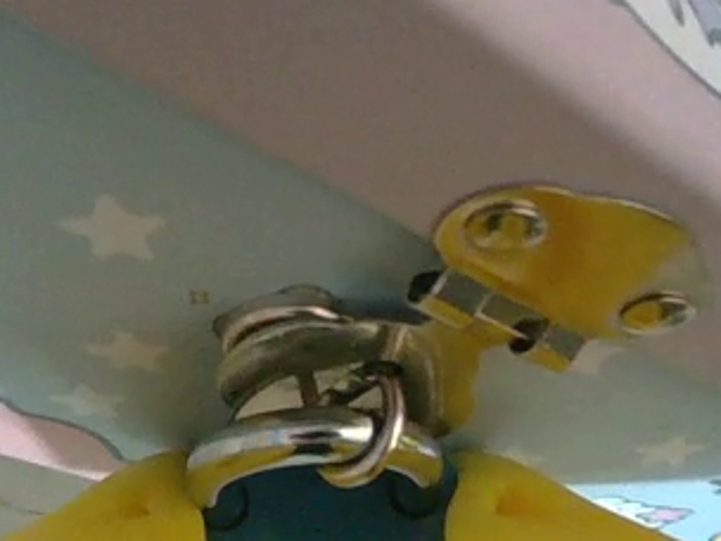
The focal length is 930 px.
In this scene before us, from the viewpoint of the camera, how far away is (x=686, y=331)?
0.228 feet

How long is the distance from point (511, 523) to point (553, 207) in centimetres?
3.4

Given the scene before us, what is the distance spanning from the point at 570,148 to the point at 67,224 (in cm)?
3.2

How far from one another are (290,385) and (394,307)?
0.039 feet

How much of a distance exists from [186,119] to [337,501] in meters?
0.046

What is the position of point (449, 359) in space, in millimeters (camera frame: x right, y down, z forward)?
(7, 7, 76)

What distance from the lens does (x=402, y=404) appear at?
0.075 m

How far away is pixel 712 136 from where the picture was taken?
0.061 m

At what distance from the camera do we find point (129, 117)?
0.052 m

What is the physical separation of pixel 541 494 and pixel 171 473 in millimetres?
34

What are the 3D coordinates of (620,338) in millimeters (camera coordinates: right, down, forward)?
(19, 5, 69)

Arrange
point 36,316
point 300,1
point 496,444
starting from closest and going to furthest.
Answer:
point 300,1 < point 36,316 < point 496,444

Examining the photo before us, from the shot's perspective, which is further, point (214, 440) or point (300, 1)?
point (214, 440)

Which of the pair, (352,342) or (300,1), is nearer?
(300,1)

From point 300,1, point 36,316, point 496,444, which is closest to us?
point 300,1

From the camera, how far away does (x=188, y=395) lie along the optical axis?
0.083 meters

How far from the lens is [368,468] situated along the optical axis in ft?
0.247

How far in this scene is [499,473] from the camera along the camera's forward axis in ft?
0.290

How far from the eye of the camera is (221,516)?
8.6 centimetres

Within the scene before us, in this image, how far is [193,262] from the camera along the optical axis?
65 mm

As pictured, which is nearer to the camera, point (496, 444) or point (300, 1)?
point (300, 1)

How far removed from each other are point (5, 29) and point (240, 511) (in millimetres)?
53

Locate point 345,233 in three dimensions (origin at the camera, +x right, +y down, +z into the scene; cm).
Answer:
(-0.1, -0.3, 6.2)
